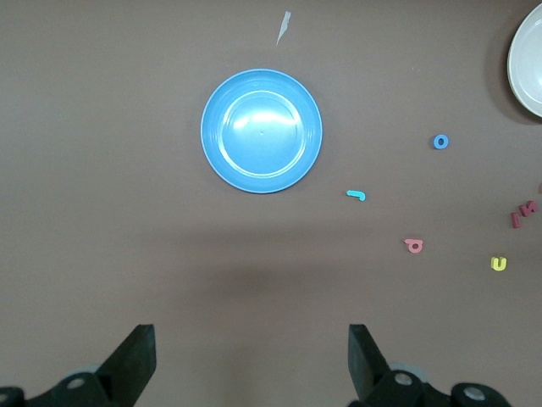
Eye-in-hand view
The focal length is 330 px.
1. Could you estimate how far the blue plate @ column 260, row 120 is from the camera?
Somewhere near 21.6 in.
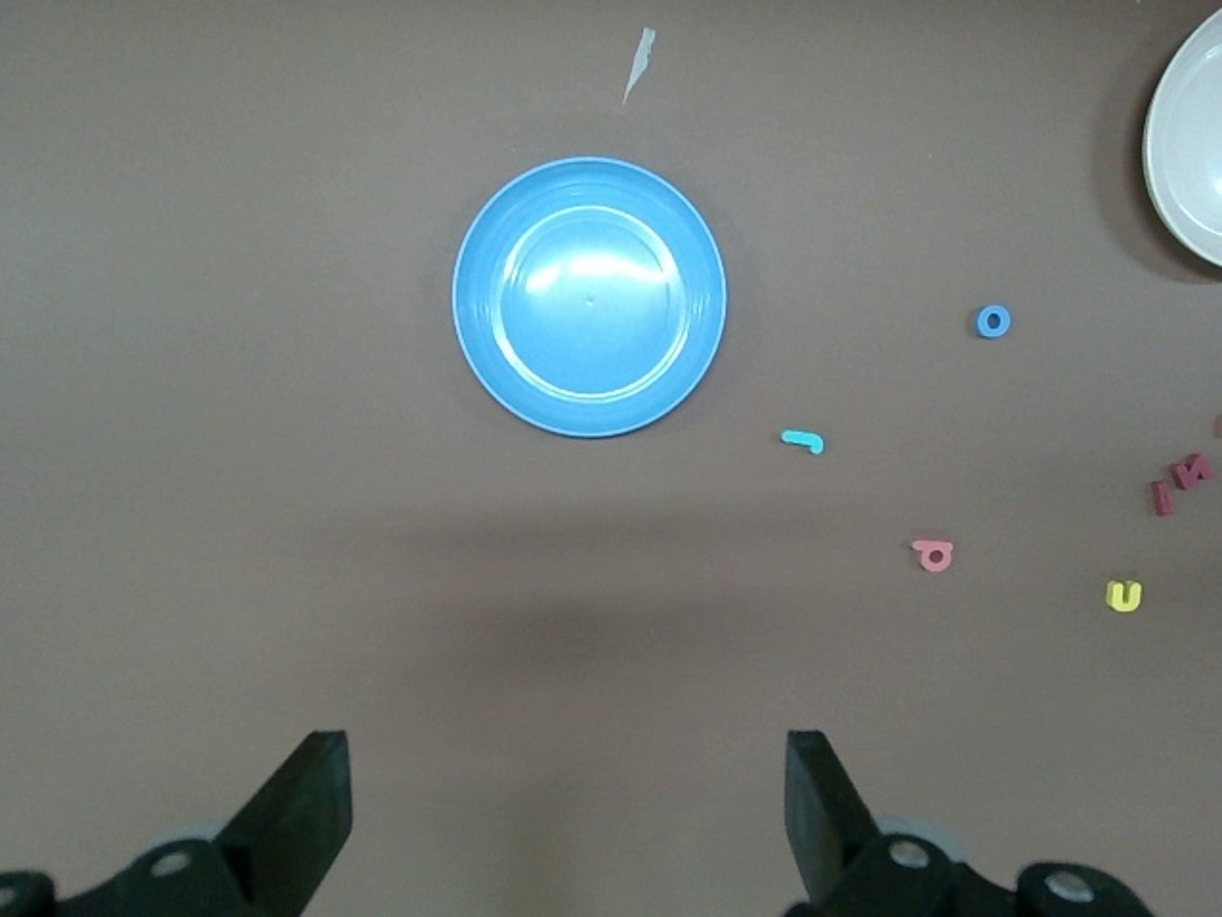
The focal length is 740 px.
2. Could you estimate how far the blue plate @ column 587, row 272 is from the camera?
Somewhere near 21.6 in.
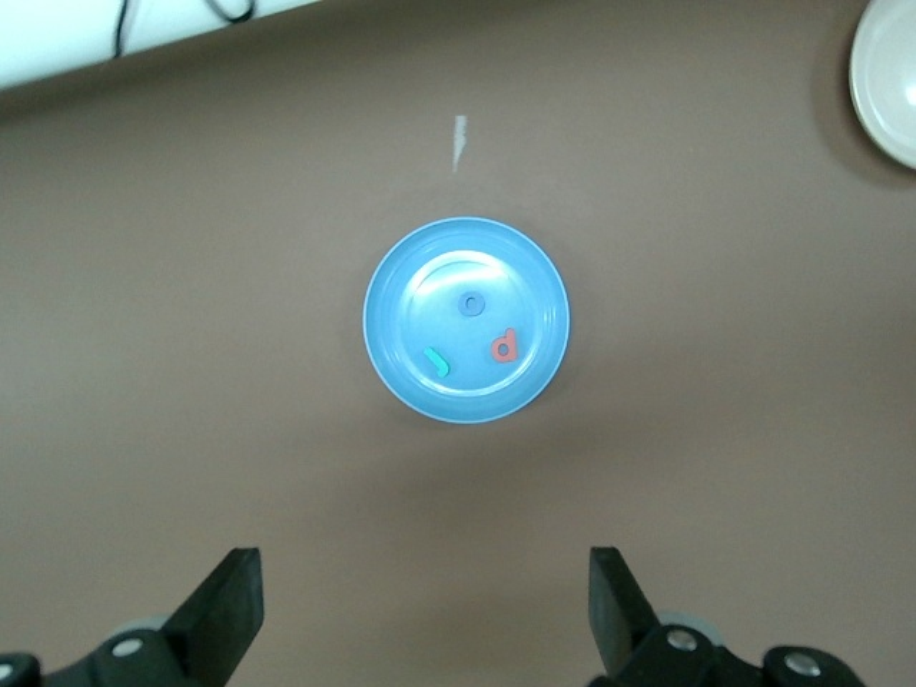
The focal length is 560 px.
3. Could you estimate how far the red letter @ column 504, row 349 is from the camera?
Somewhere near 21.6 in.
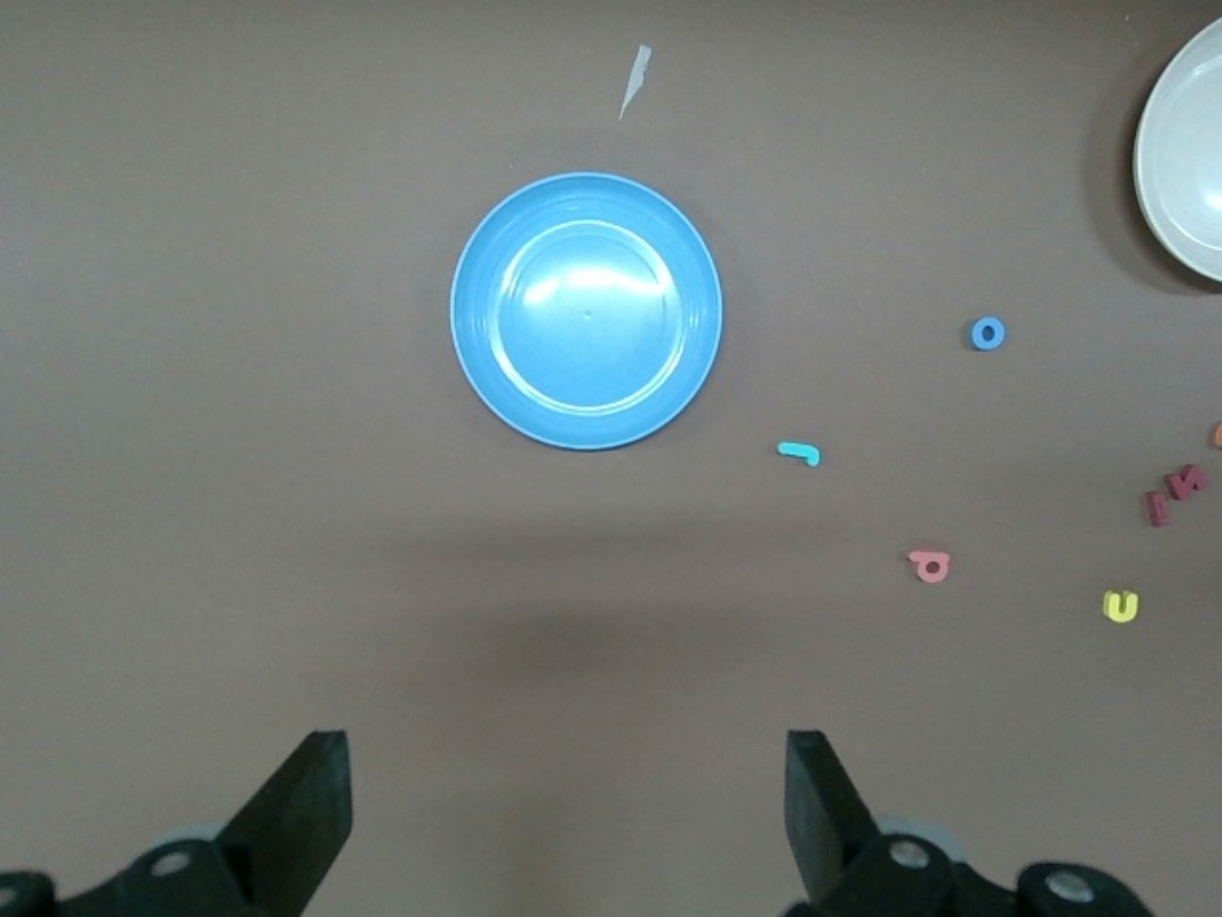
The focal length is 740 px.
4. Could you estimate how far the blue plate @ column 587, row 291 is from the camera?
Somewhere near 21.8 in.
